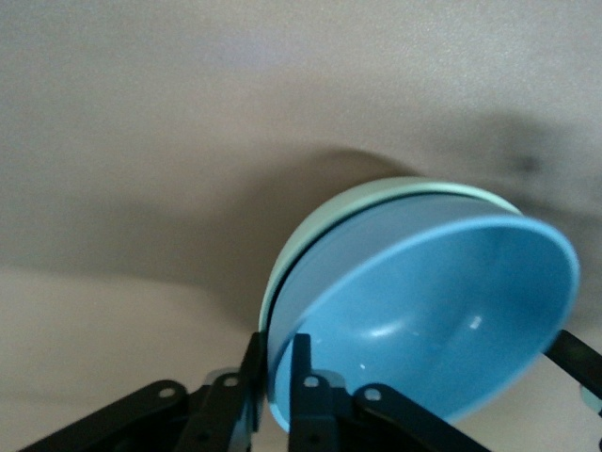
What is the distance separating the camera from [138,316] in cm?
22.0

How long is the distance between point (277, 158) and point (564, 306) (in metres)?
0.147

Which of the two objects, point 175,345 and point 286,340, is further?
point 175,345

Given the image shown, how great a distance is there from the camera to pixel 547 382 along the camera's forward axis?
0.276 m

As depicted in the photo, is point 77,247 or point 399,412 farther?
point 77,247

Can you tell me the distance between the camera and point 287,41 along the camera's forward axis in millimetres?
158

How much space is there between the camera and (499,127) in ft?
0.597

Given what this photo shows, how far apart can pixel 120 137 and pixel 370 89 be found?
0.119 metres

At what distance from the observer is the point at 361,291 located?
0.196 metres

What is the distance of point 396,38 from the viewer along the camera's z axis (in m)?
0.160

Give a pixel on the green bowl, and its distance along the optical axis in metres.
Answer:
(395, 186), 0.160 metres

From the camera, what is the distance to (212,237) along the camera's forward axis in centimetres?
19.9

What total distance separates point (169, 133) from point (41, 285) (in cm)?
12.0

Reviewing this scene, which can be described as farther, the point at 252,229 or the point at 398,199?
the point at 252,229

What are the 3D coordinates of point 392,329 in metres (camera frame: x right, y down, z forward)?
(0.050, 0.056, 0.206)

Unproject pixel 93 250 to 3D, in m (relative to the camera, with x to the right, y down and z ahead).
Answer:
(-0.114, 0.011, 0.197)

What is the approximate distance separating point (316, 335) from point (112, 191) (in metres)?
0.128

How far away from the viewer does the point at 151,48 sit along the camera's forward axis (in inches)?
6.09
